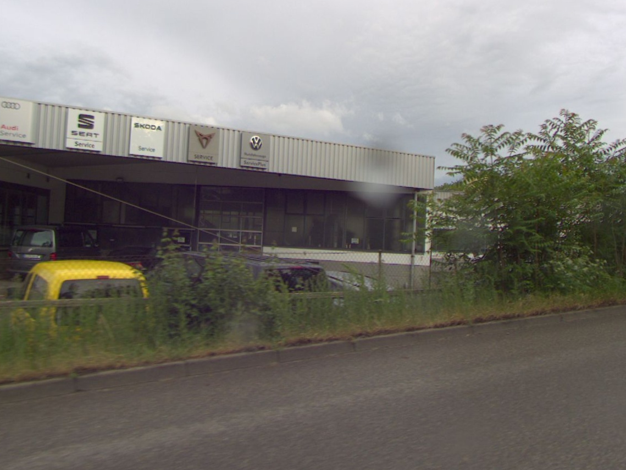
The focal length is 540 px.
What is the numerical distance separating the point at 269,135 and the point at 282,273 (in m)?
13.9

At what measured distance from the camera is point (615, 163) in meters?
11.7

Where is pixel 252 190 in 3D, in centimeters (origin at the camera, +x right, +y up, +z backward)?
(-279, 196, -2441)

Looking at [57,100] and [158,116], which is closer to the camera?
[57,100]

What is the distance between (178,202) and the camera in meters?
24.0

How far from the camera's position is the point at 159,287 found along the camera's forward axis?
621 centimetres

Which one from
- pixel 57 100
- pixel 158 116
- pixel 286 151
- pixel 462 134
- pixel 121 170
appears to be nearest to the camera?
pixel 462 134

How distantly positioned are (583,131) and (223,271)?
29.6ft

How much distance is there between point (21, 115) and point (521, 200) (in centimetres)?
1403

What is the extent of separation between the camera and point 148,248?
6.57 metres

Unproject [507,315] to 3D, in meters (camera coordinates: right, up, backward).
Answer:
(2.67, -1.06, -7.89)

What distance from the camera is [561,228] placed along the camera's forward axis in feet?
36.6

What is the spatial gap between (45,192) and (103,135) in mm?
8896

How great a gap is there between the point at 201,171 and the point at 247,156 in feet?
17.0

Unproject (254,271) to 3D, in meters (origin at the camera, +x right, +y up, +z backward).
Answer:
(-0.79, -0.47, -7.23)

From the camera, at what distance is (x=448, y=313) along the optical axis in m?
7.42

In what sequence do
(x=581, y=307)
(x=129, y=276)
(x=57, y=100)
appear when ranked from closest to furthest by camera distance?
(x=129, y=276), (x=581, y=307), (x=57, y=100)

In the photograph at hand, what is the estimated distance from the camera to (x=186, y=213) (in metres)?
24.1

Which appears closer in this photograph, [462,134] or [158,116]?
[462,134]

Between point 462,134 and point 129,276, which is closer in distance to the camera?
point 129,276

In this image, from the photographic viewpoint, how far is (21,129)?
15.6 meters

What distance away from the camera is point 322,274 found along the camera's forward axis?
7.17 meters

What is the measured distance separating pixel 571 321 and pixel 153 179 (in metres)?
19.6
